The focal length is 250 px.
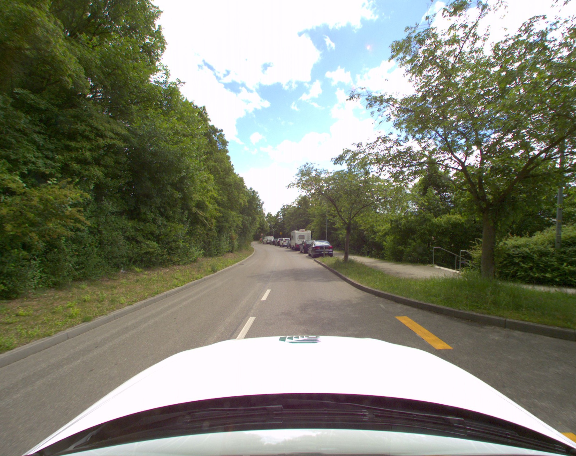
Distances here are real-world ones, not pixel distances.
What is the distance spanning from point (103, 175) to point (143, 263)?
434cm

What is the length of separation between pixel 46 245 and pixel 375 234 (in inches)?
798

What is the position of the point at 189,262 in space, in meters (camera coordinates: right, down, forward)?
(-5.17, 1.82, 13.38)

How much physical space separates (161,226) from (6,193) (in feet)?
18.7

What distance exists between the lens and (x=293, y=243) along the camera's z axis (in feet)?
118

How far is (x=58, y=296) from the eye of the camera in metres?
5.93

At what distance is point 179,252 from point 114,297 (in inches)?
243

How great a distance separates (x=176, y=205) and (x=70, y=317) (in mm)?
8480

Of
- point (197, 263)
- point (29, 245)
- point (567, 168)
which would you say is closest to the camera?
point (29, 245)

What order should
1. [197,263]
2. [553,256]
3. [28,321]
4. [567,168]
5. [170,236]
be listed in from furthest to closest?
[197,263] > [170,236] > [553,256] > [567,168] > [28,321]

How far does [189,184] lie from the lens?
12.1 metres

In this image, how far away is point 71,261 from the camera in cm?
683

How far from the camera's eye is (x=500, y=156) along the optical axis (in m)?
4.32

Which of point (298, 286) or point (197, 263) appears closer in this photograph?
point (298, 286)

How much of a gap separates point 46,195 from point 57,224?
2.84ft

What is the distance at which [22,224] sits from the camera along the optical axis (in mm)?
5077

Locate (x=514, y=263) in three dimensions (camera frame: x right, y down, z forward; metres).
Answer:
(7.58, 1.17, 8.09)

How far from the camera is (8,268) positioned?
499 cm

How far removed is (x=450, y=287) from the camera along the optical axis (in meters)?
5.83

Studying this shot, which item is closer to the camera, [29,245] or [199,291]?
[29,245]

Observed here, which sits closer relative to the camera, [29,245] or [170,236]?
[29,245]

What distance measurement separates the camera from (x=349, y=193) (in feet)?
37.4

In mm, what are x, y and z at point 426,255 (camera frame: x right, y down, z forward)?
(7966, 1554, 14068)
